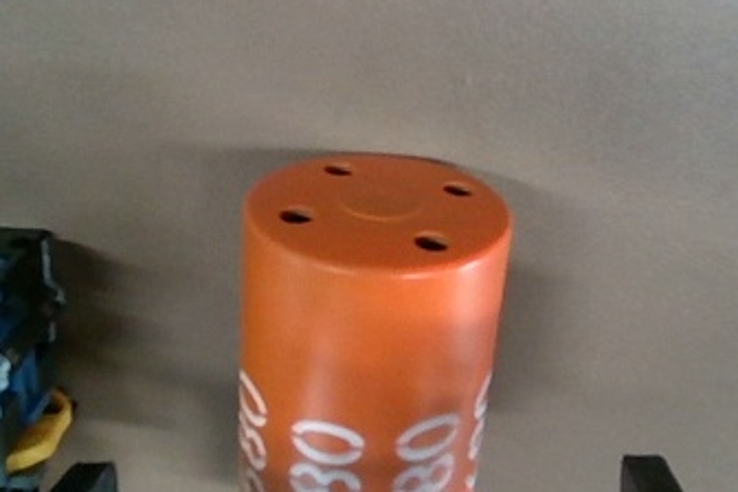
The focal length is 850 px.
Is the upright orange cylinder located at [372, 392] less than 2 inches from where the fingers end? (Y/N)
Y.
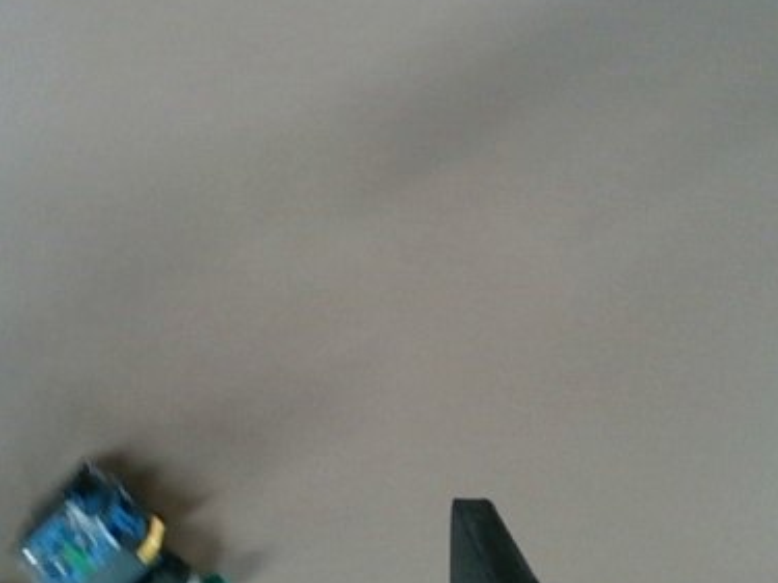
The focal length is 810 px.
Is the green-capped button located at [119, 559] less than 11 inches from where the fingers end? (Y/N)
Y.
